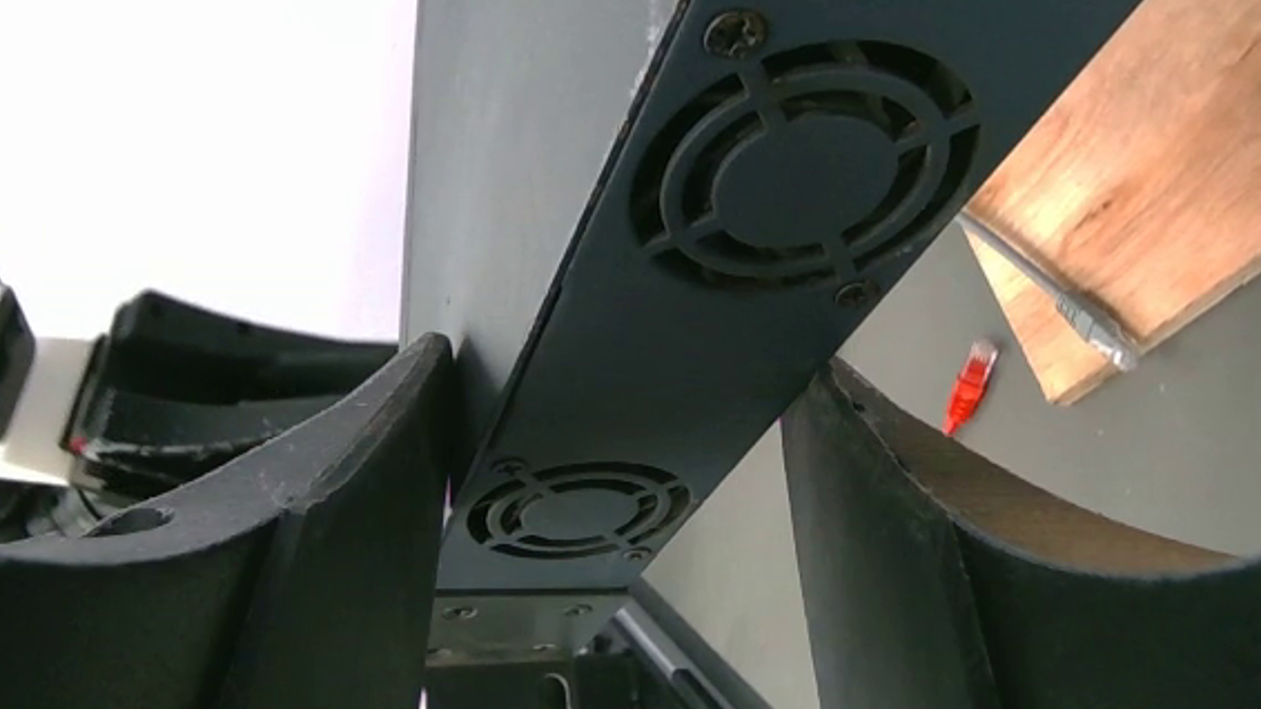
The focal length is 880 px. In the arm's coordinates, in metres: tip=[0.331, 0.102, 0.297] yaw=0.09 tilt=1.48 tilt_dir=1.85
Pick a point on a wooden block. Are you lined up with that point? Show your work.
Wooden block: pixel (1199, 150)
Where the gripper would land, going straight down: (626, 349)
Error right in the picture ≈ -0.033 m (measured in the arm's xy plane; from this camera angle, the point appears right of the landing spot)
Error up in the picture ≈ 0.139 m
Picture right, in the arm's axes = (cos(yaw), sin(yaw)) = (cos(0.09), sin(0.09)) = (0.996, 0.090)
Picture up, in the arm's axes = (-sin(yaw), cos(yaw)) = (-0.090, 0.996)
Move = error right × picture right + error up × picture up = -0.033 × (0.996, 0.090) + 0.139 × (-0.090, 0.996) = (-0.045, 0.135) m
Goal = tip + move = (0.331, 0.102) + (-0.045, 0.135) = (0.286, 0.237) m
Length of the move = √((-0.045)² + 0.135²) = 0.142 m
Lined up (within 0.02 m)? 0.142 ≥ 0.02, so no
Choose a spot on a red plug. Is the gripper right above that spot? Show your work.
Red plug: pixel (972, 380)
Where the gripper would land, going straight down: (626, 349)
Error right in the picture ≈ -0.180 m (measured in the arm's xy plane; from this camera angle, the point appears right of the landing spot)
Error up in the picture ≈ 0.090 m (measured in the arm's xy plane; from this camera angle, the point appears below the landing spot)
Picture right, in the arm's axes = (cos(yaw), sin(yaw)) = (cos(0.09), sin(0.09)) = (0.996, 0.090)
Picture up, in the arm's axes = (-sin(yaw), cos(yaw)) = (-0.090, 0.996)
Move = error right × picture right + error up × picture up = -0.180 × (0.996, 0.090) + 0.090 × (-0.090, 0.996) = (-0.187, 0.073) m
Goal = tip + move = (0.331, 0.102) + (-0.187, 0.073) = (0.144, 0.175) m
Length of the move = √((-0.187)² + 0.073²) = 0.201 m
Lined up (within 0.02 m)? 0.201 ≥ 0.02, so no
